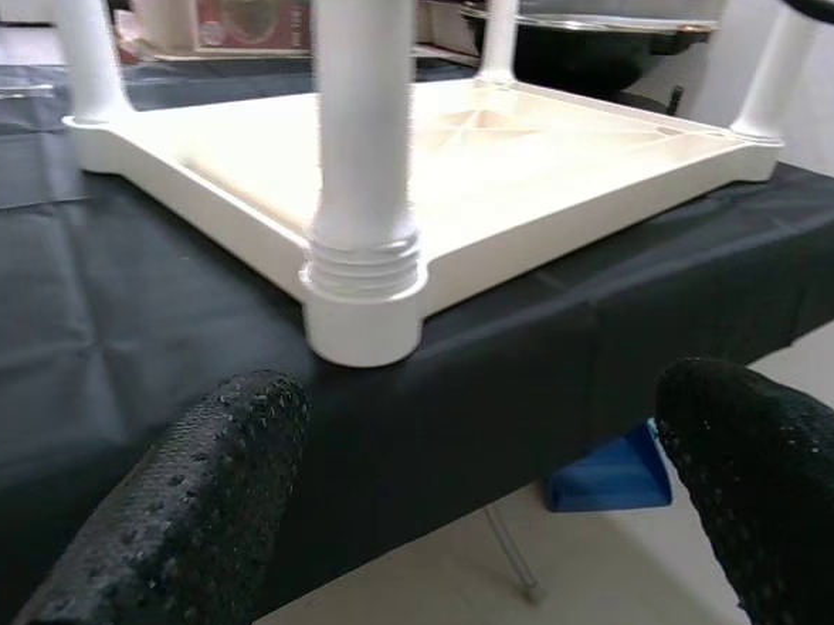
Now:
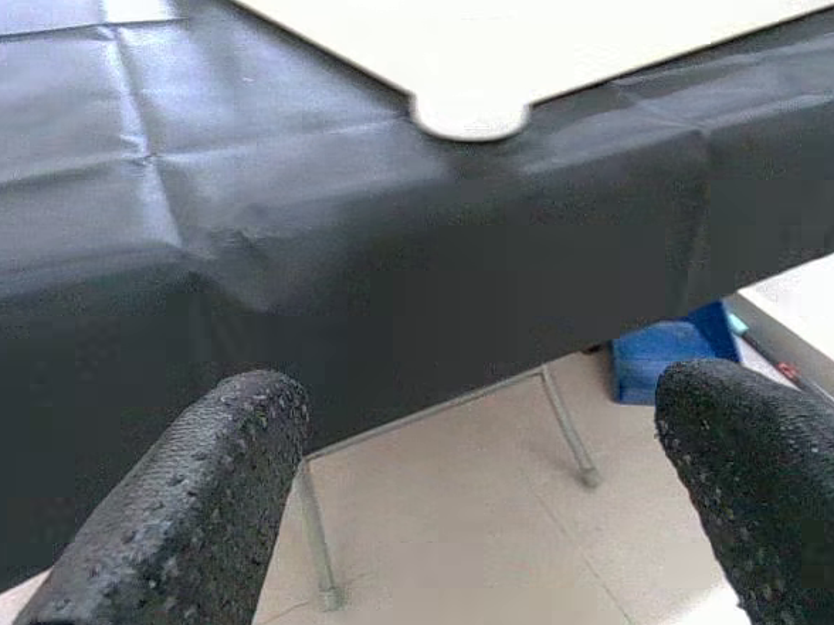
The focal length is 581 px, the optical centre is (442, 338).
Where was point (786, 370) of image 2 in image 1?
hidden
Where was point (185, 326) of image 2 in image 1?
hidden
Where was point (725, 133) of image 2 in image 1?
[610, 300]
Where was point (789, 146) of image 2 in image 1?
[665, 306]
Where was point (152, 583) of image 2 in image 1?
on the gripper
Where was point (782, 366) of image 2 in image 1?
hidden
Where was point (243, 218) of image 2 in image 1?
hidden
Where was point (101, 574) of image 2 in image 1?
on the gripper
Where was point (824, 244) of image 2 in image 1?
hidden
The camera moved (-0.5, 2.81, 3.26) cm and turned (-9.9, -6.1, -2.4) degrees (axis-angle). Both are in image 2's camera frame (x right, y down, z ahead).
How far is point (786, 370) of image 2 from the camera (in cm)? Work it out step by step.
Match in image 1: hidden, so can't triangulate
Estimated depth ≈ 115.5 cm
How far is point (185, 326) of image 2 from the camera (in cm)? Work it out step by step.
Match in image 1: hidden, so can't triangulate
Estimated depth ≈ 21.4 cm
